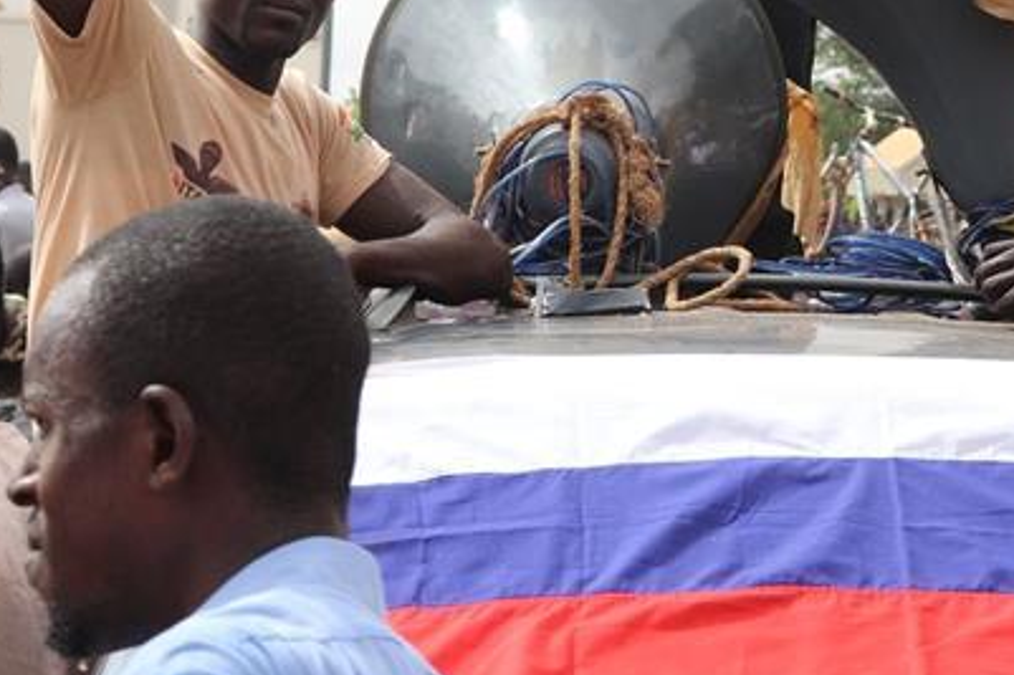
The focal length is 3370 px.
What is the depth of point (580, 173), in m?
4.90
